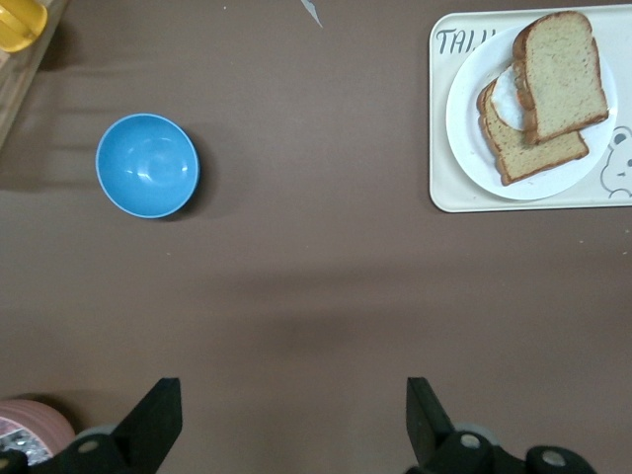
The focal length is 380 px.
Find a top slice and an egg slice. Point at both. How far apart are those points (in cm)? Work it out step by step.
Top slice: pixel (556, 53), depth ≈ 46.3 cm
Egg slice: pixel (510, 111), depth ≈ 50.2 cm
Gap in the image plane ≈ 6.8 cm
Depth gap = 50.2 - 46.3 = 3.9 cm
Distance = sqrt(gap in the image plane^2 + depth gap^2) = sqrt(6.8^2 + 3.9^2) = 7.8 cm
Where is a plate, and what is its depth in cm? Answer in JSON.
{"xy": [490, 58], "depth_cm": 52.5}
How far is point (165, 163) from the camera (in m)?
0.54
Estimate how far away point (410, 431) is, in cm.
14.3
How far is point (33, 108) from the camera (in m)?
0.54
